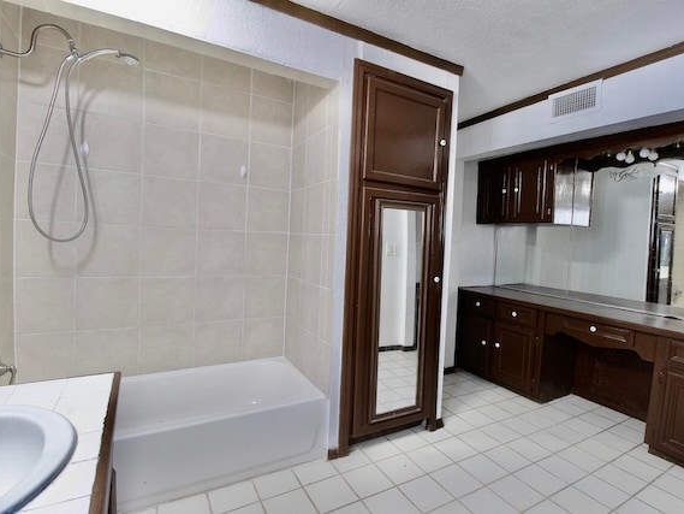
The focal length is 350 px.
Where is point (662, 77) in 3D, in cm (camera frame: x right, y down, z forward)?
(183, -102, 192)

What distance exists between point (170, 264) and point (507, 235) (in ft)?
9.85

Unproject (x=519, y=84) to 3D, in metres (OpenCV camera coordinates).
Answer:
(1.28, -1.23, 2.46)

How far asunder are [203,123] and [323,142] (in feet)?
2.71

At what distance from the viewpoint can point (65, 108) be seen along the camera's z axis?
1.98 meters

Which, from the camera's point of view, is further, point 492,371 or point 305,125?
point 492,371

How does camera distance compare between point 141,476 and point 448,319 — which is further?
point 448,319

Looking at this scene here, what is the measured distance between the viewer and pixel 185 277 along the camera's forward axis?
234cm

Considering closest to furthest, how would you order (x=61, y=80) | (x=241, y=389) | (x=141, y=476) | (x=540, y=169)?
(x=141, y=476), (x=61, y=80), (x=241, y=389), (x=540, y=169)

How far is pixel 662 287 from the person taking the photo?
2.52 metres

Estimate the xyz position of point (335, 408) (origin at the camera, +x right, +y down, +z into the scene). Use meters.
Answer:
(-0.03, 0.87, 2.02)

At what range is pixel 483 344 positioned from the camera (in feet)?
10.3

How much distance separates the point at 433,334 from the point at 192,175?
1.87 metres

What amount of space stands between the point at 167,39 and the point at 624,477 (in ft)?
10.5

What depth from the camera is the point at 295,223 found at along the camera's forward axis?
2.55m

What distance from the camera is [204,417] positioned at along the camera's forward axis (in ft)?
5.81

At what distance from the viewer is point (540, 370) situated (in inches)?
106

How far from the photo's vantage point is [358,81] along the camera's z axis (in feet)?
6.44

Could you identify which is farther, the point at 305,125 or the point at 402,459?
the point at 305,125

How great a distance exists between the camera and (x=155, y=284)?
2.26 meters

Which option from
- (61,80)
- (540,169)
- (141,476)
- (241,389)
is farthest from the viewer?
(540,169)

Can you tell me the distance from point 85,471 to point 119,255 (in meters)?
1.71

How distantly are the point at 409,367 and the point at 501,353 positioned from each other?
119cm
